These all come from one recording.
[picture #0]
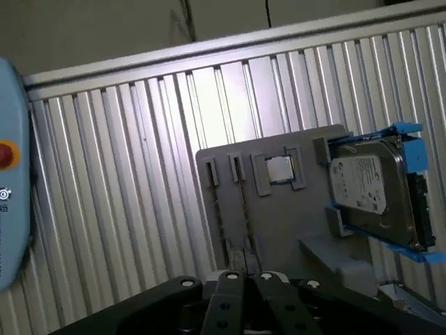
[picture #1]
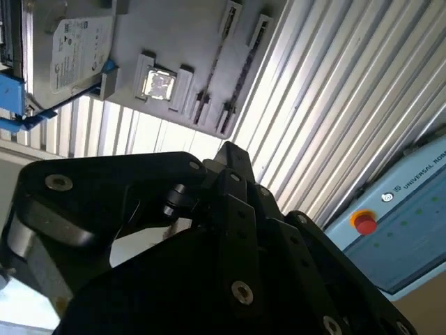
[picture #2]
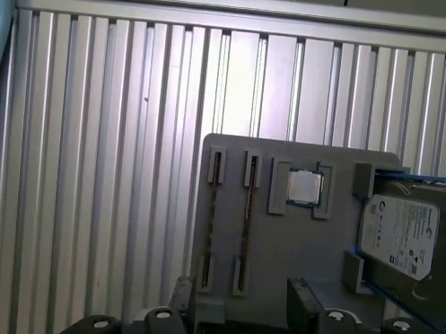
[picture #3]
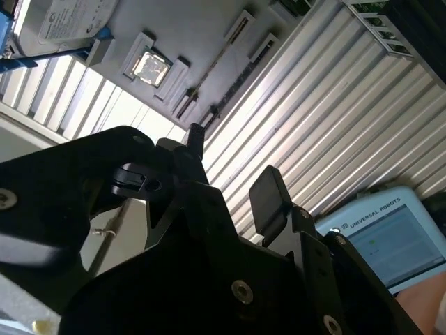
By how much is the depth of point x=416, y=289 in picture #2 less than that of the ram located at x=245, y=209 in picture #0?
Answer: 10.3 cm
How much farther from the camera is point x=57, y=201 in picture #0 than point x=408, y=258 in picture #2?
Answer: 9.6 cm
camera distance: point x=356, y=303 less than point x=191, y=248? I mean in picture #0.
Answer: yep
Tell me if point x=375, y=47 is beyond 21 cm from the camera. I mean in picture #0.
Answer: yep
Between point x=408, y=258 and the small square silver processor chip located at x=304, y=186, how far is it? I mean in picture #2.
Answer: 11.7 cm
